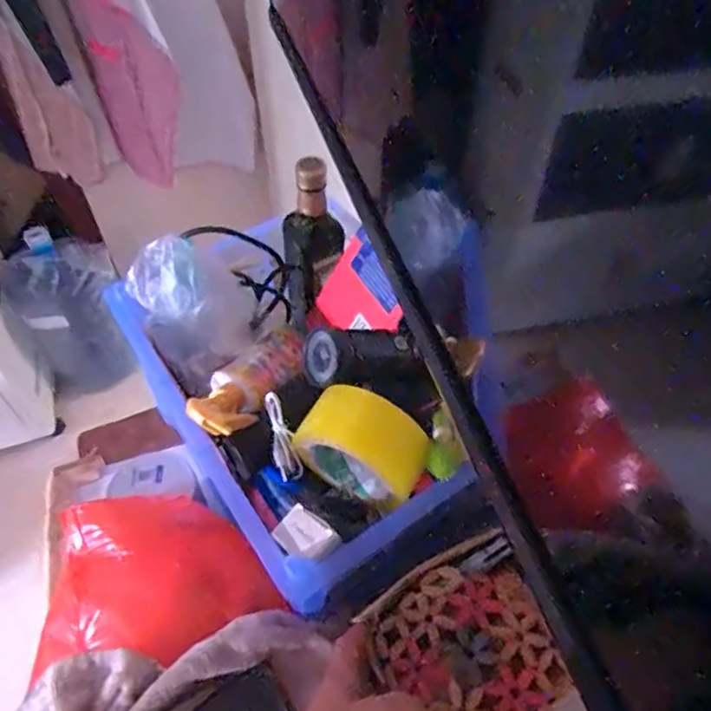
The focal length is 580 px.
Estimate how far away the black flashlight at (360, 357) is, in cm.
51.8
